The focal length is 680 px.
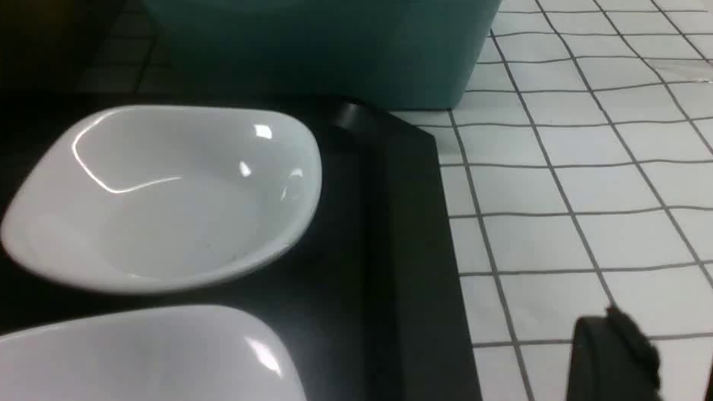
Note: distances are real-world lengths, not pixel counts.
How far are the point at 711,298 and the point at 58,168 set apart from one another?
297 millimetres

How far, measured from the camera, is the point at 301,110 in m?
0.392

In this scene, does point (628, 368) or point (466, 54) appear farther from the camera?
point (466, 54)

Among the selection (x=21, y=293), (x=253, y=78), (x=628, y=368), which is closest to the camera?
(x=628, y=368)

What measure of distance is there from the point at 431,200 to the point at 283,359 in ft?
0.331

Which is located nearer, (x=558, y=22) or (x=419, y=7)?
(x=419, y=7)

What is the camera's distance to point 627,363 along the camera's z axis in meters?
0.092

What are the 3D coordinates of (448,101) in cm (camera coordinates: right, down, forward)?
(5.3, -5.7, 39.3)

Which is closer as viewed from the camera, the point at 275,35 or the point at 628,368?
the point at 628,368

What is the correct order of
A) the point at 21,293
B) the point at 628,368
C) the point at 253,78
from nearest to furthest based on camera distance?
the point at 628,368
the point at 21,293
the point at 253,78

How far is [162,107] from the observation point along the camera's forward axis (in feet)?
1.130

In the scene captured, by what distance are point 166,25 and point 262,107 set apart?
0.215 ft

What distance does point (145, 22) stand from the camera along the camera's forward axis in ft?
1.565

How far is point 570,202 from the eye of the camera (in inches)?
13.19

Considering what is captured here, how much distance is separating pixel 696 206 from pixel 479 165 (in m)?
0.110

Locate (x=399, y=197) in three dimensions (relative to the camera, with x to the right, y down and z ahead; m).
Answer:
(0.019, -0.001, 0.300)

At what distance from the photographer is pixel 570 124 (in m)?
0.382

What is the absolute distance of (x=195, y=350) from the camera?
9.45 inches

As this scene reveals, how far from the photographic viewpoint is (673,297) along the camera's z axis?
0.946 feet

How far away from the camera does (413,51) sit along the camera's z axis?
363mm

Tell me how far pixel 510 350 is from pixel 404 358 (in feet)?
0.183

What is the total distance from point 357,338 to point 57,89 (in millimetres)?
243

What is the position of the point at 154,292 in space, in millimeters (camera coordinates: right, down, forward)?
(-72, 33, 254)
